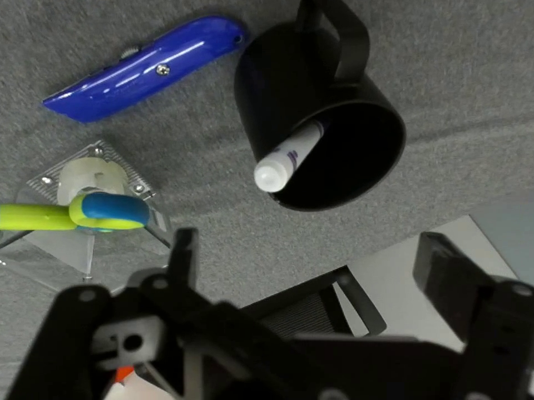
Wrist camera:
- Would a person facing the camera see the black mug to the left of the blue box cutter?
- Yes.
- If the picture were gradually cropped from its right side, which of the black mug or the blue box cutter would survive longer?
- The blue box cutter.
